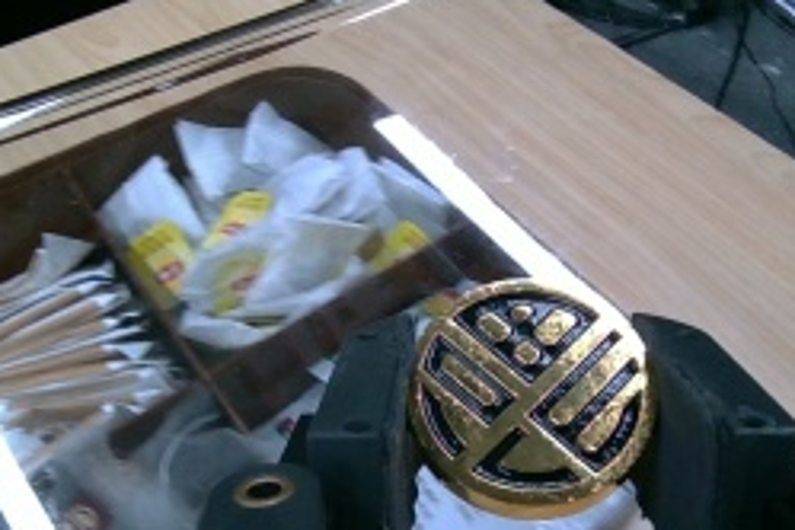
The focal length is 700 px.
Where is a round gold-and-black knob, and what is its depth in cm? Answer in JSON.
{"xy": [528, 400], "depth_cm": 9.0}
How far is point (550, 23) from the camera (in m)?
0.461
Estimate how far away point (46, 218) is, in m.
0.296
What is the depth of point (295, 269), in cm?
27.8
